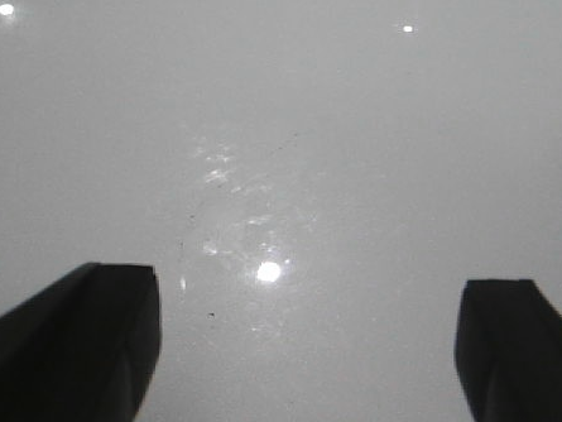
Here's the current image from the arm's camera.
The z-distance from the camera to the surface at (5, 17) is 52.8 cm.
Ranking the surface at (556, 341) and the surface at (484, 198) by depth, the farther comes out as the surface at (484, 198).
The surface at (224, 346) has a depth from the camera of 35.3 cm.
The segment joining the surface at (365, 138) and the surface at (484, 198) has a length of 9.4 cm.
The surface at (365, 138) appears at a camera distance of 44.6 cm.
